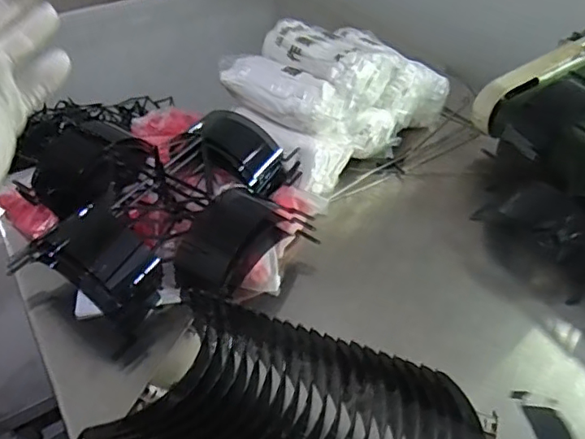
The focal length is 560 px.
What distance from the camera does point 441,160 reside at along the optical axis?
3.007 feet

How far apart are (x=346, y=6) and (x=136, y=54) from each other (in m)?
0.705

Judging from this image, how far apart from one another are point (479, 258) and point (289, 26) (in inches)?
17.82

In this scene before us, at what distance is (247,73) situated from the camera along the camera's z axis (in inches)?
33.27

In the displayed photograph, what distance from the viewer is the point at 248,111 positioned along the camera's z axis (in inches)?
33.87

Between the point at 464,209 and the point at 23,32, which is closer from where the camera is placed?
the point at 23,32

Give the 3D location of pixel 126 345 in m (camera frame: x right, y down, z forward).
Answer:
(-0.181, 0.138, 0.616)

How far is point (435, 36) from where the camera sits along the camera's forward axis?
69.56 inches

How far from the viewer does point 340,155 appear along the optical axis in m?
0.806

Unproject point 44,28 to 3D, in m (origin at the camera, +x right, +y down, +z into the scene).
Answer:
(-0.163, -0.125, 0.370)

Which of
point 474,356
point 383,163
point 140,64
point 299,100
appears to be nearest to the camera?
point 474,356

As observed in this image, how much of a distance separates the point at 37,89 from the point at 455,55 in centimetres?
161.7

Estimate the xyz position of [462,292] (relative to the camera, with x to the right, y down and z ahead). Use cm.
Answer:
(20.8, 8.9, 69.1)

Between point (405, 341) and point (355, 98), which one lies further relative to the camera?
point (355, 98)

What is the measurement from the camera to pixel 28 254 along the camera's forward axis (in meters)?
0.671

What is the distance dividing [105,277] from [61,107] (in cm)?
107.6

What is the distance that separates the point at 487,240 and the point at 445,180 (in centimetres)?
13.1

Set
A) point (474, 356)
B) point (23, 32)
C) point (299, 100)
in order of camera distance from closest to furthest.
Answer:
point (23, 32), point (474, 356), point (299, 100)

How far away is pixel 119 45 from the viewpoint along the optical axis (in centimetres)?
160.4

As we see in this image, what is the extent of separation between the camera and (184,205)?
669mm

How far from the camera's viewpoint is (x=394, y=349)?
62.6 cm

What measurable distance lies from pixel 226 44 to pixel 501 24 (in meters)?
0.831

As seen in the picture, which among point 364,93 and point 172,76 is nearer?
point 364,93
